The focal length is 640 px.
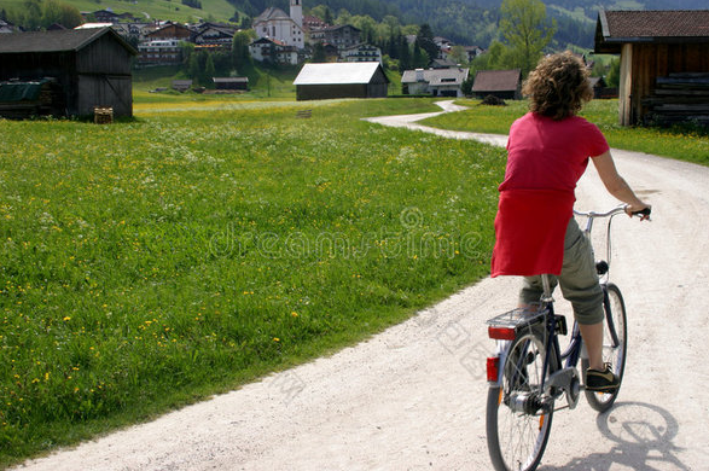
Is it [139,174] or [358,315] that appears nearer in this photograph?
[358,315]

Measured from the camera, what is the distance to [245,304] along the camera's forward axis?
7478 mm

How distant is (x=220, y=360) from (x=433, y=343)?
2203 millimetres

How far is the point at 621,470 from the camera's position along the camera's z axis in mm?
4294

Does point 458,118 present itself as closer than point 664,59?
No

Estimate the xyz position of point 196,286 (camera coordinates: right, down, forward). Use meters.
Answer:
(-2.07, 0.67, 8.32)

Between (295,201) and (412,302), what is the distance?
5.69 m

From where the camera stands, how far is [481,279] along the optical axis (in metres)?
9.07

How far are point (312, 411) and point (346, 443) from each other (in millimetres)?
640

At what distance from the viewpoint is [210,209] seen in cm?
1242

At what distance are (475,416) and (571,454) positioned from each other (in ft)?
2.71

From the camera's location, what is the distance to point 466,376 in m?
5.91

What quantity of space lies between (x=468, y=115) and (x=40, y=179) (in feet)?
125

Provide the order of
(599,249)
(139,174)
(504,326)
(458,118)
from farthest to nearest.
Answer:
1. (458,118)
2. (139,174)
3. (599,249)
4. (504,326)

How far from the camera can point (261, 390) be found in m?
5.75

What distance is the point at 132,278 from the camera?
886cm

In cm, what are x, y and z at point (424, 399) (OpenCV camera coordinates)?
(60, 140, 544)

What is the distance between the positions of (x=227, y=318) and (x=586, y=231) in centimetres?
413

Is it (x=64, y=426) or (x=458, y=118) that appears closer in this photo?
(x=64, y=426)

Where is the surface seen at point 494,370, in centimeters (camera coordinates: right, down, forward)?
(88, 84, 399)

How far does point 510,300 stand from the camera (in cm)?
803

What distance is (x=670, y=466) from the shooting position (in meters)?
4.30

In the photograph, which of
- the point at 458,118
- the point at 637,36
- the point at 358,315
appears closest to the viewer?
the point at 358,315
